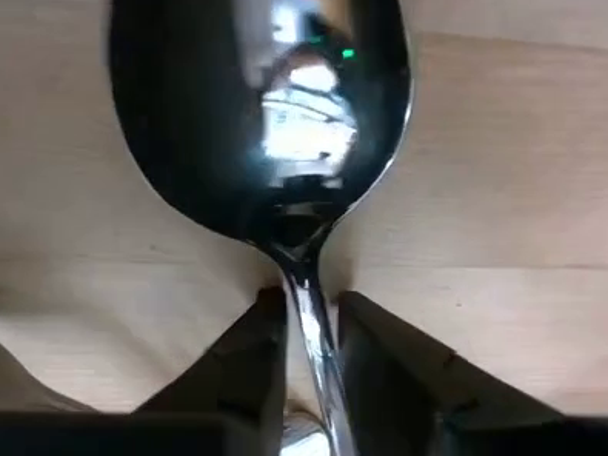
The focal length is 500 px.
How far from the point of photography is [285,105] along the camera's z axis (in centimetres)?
7.3

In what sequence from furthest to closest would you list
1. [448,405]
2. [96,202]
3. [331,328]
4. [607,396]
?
[607,396] > [331,328] > [96,202] > [448,405]

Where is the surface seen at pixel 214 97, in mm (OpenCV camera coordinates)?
(-13, -19, 71)

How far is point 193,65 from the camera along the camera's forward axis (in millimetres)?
69

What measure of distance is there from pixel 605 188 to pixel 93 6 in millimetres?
95

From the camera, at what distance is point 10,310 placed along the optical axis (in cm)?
9.4

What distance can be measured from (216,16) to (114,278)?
0.054 meters

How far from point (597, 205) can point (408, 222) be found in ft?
0.125

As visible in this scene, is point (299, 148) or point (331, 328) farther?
point (331, 328)

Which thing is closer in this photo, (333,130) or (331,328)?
(333,130)

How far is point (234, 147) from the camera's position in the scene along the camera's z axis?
0.249 feet

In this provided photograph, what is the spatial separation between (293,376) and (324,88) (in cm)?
7.0

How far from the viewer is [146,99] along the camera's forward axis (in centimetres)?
7.1

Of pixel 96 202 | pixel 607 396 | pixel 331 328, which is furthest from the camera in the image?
pixel 607 396

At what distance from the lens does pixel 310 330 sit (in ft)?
0.339

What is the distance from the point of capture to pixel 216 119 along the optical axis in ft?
0.240

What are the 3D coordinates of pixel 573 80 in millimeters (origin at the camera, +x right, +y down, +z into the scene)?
(43, -24, 85)

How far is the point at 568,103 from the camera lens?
0.288ft

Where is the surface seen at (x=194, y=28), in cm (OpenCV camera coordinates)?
(-1.5, -2.7, 6.6)

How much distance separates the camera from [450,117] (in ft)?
0.280

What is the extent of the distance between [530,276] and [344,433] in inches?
2.22

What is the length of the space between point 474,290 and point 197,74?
0.250 ft

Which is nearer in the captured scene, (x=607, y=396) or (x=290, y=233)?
(x=290, y=233)
